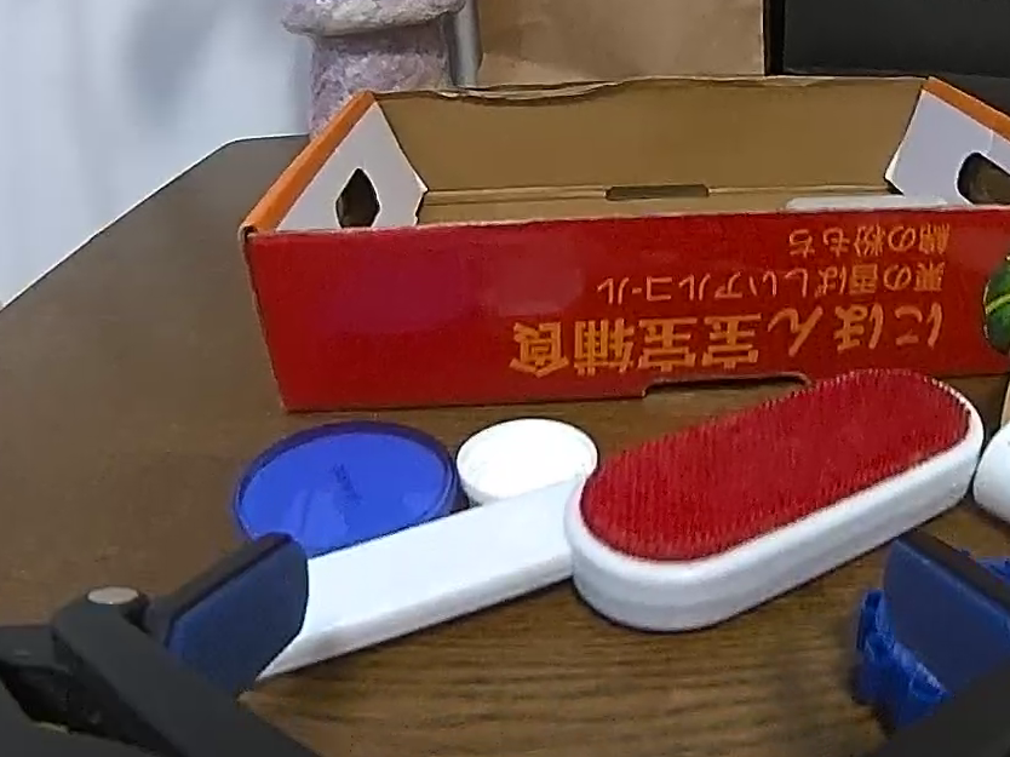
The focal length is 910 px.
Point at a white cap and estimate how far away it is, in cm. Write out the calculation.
Position in the image: (526, 458)
Edges: (458, 473), (590, 439)
Apparent size = √((590 - 458)² + (473 - 439)²) = 136 px
True size ≈ 4.1 cm
Distance from the camera = focal length · true size / apparent size = 910 · 4.1 / 136 = 27.4 cm
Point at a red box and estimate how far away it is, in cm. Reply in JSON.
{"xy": [689, 286], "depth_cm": 30.0}
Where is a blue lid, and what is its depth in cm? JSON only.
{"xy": [344, 486], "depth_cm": 25.2}
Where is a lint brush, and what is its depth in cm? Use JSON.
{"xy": [774, 498], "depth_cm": 22.4}
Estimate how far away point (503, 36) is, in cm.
63.4
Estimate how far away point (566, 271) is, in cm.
29.4
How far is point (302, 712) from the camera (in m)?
0.195
